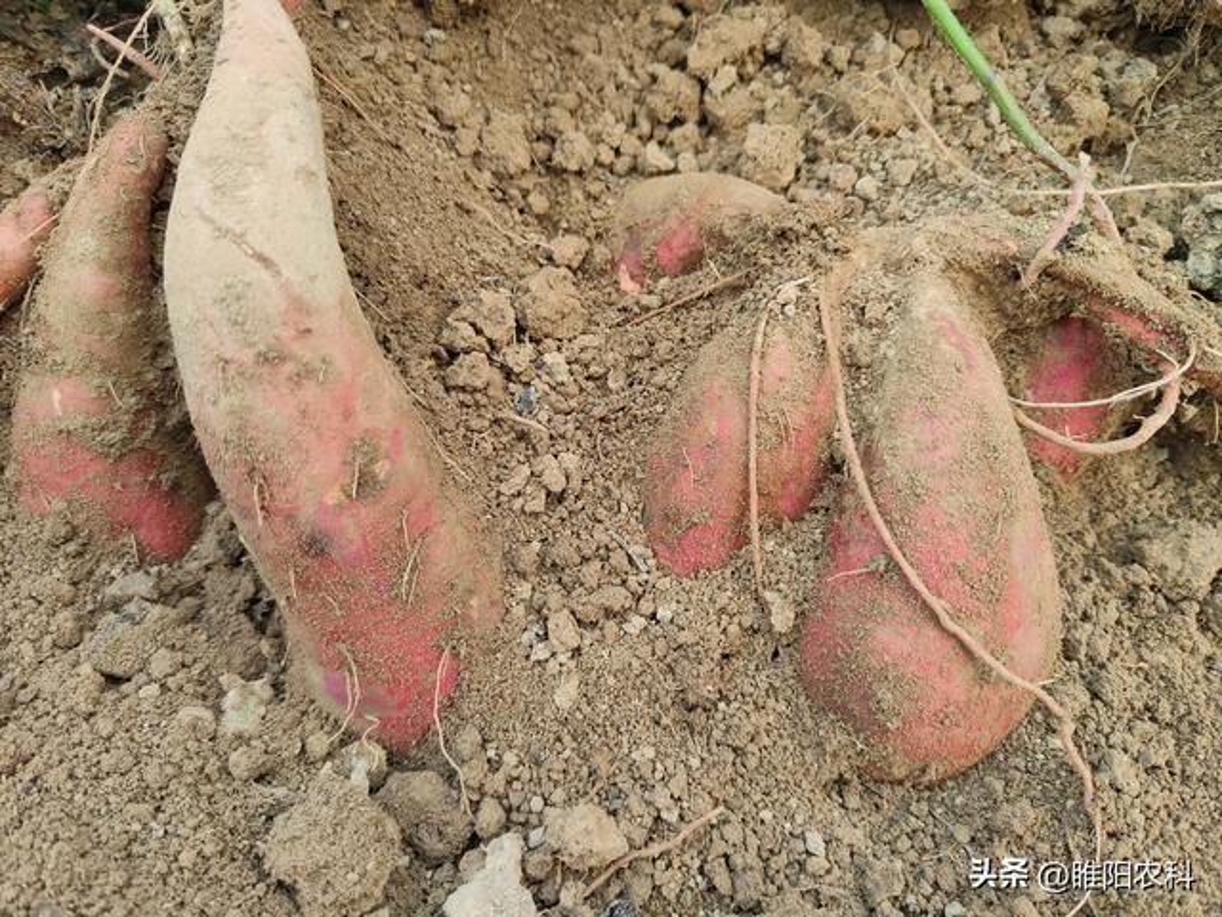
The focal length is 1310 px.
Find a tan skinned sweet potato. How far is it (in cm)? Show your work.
Pixel: (951, 549)
Edge pixels: (921, 778), (948, 281)
Size in the image = √((948 − 921)² + (778 − 281)²) = 498 px
Real size ≈ 15.5 cm
Distance from the camera = focal length × real size ÷ size in the image = 1310 × 15.5 ÷ 498 = 40.8 cm
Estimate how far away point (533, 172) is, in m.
0.507
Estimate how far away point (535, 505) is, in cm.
44.3
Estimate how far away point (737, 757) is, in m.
0.412
